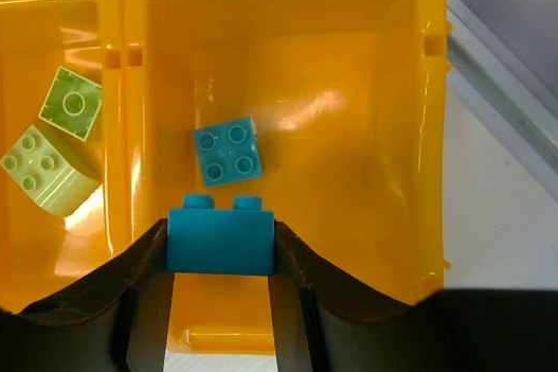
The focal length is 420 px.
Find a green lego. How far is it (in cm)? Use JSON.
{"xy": [40, 161], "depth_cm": 22.9}
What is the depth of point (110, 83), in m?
0.17
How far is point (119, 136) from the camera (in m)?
0.17
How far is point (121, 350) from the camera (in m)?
0.07
